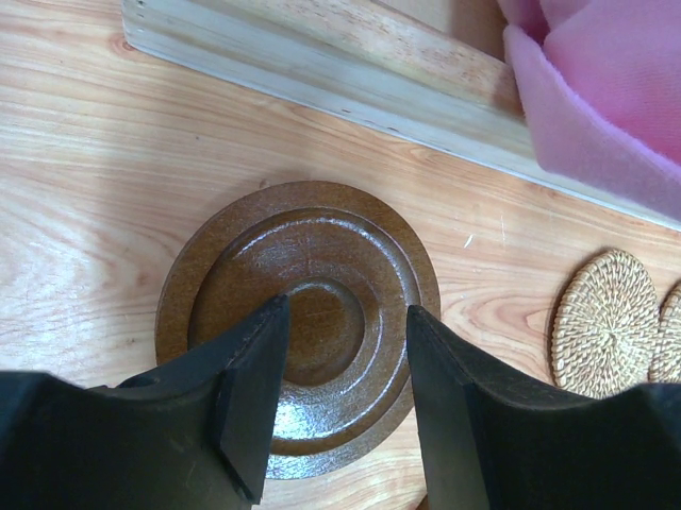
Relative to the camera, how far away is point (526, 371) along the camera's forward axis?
21.9cm

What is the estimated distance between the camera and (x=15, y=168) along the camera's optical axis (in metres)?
0.12

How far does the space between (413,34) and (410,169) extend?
7.0 centimetres

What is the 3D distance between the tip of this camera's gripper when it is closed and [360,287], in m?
0.01

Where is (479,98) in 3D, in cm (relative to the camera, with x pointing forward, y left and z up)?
(12.7, -4.1, 4.9)

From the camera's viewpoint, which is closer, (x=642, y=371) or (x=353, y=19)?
(x=353, y=19)

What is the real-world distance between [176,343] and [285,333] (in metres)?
0.04

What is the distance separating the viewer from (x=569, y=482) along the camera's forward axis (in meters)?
0.04

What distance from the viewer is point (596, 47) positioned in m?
0.10

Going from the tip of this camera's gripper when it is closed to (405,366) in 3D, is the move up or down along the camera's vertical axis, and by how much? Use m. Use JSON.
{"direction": "down", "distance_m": 0.024}

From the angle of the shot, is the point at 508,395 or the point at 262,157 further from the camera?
the point at 262,157

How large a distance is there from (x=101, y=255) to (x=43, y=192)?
0.02 metres

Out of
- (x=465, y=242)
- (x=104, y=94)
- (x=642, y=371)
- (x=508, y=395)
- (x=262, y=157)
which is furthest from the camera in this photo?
(x=642, y=371)

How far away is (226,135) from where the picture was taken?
14.4 cm

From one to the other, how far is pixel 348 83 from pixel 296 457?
5.11 inches

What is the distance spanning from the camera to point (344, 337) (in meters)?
0.16

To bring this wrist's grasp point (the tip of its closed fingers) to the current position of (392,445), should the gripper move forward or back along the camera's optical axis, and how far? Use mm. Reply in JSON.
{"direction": "forward", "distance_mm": 34}

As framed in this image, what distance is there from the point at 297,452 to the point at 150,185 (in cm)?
10.6

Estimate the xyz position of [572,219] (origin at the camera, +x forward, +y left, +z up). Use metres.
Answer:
(0.228, -0.125, 0.022)

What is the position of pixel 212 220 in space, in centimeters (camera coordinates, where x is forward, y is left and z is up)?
(13.5, 4.4, 1.2)

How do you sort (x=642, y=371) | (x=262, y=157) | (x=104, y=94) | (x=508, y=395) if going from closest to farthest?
(x=508, y=395)
(x=104, y=94)
(x=262, y=157)
(x=642, y=371)

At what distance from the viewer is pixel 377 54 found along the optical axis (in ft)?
0.36

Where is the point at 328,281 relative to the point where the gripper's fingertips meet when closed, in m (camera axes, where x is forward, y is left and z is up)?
(0.002, 0.006, 0.010)

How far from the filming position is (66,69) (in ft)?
0.40

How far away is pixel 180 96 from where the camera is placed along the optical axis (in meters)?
0.14

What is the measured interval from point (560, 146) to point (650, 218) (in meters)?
0.20

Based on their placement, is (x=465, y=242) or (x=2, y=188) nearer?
(x=2, y=188)
